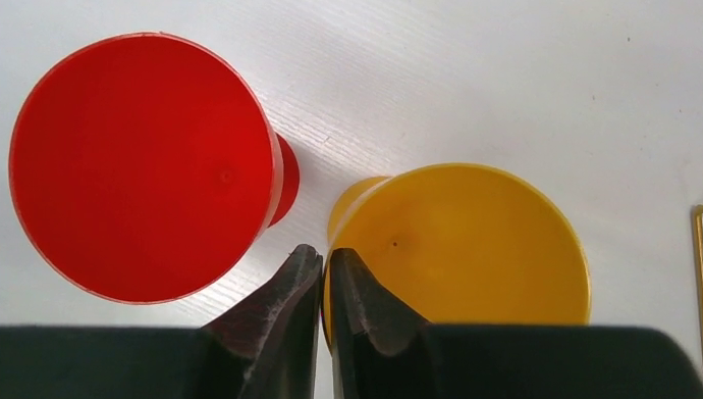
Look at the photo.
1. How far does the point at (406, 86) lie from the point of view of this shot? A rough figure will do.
The camera is 30 cm from the point at (406, 86).
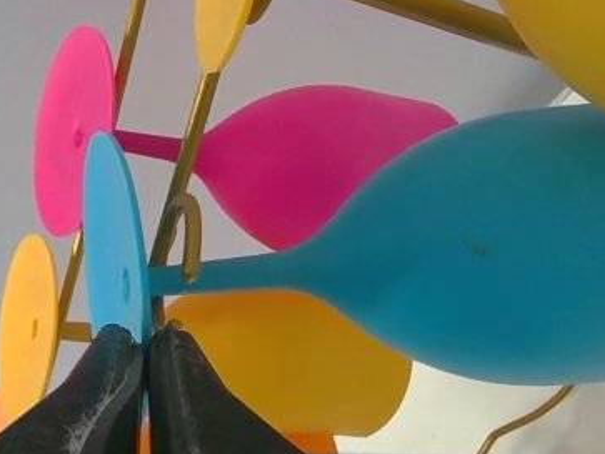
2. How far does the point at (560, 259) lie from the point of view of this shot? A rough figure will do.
The camera is 18 cm from the point at (560, 259).
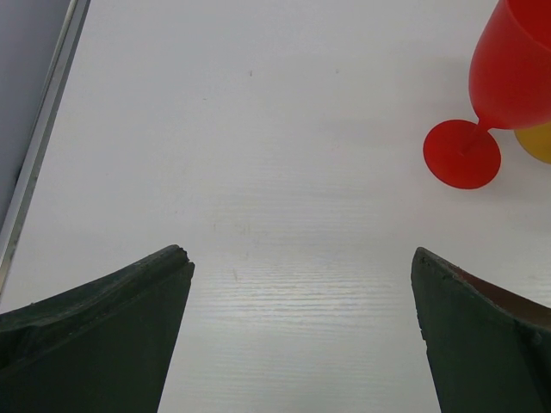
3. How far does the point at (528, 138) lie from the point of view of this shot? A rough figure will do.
The camera is 34 cm from the point at (528, 138).
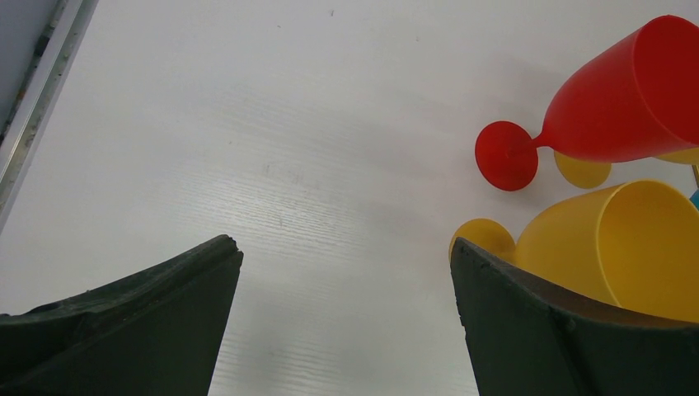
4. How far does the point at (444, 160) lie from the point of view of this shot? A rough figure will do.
The camera is 36 cm from the point at (444, 160).
